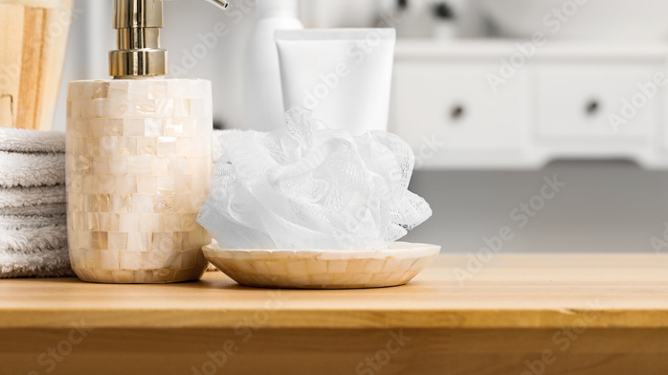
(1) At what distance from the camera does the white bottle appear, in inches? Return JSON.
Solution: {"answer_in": 35.8}
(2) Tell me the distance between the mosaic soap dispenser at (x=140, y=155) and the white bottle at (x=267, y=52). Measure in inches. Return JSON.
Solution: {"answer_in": 5.6}
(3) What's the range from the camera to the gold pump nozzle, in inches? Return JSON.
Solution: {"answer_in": 32.0}
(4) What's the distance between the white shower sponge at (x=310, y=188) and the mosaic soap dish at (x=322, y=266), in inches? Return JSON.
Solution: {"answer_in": 1.9}
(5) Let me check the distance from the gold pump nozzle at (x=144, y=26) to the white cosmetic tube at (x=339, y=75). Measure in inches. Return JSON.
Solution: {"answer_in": 5.3}
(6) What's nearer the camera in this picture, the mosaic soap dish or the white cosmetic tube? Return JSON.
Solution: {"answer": "mosaic soap dish"}
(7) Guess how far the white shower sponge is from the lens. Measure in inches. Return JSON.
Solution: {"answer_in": 30.8}
